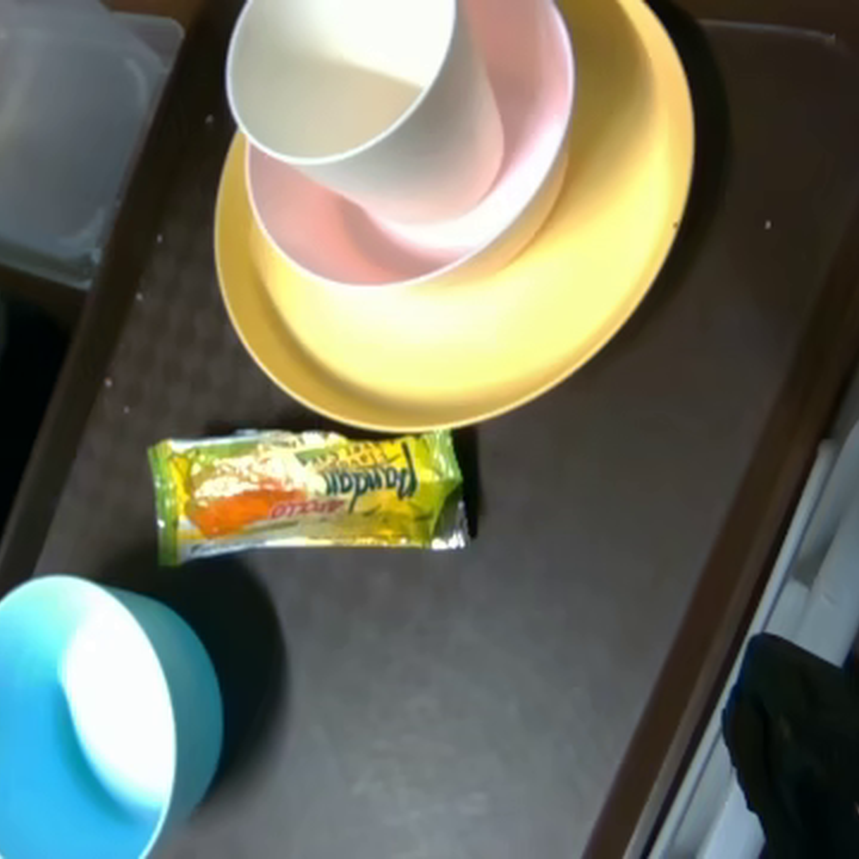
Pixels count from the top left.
Say whether the arm needs to shift left or right to align with the plate near 425,356. right
From the wrist cam's point of view, where is the white cup near 356,72 relative to the gripper's aim, horizontally and vertically? Use centimetres. 0.5 centimetres to the right, 7.2 centimetres up
